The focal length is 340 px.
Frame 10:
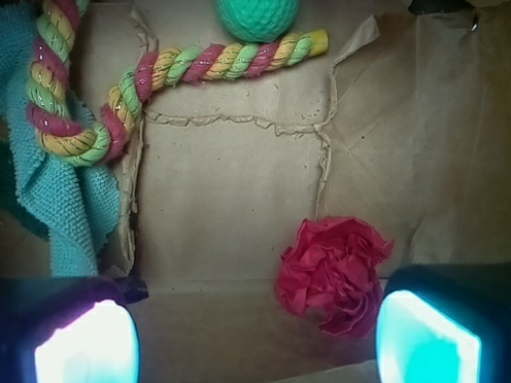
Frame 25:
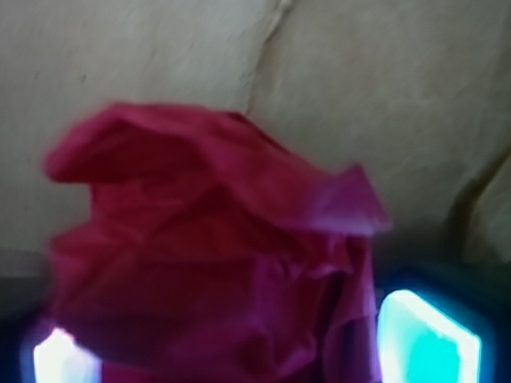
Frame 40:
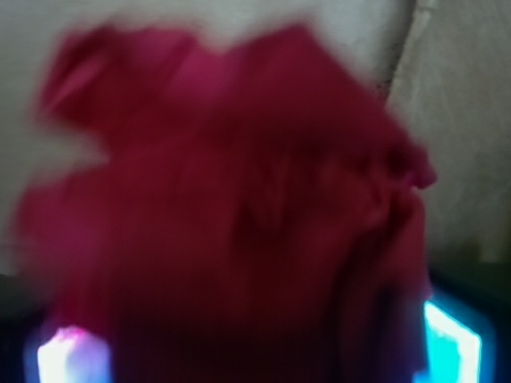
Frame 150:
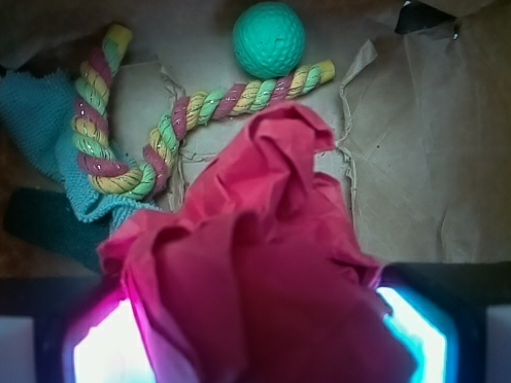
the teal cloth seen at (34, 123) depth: 188 mm.
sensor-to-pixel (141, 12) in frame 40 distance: 61 mm.
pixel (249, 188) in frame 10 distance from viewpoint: 204 mm.
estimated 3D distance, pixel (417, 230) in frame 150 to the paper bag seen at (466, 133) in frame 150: 67 mm.
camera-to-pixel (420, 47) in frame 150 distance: 213 mm.
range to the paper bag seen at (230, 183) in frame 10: 202 mm.
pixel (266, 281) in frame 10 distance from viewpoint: 210 mm.
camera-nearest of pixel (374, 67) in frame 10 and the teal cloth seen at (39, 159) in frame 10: The teal cloth seen at (39, 159) in frame 10.
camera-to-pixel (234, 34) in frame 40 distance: 63 mm.
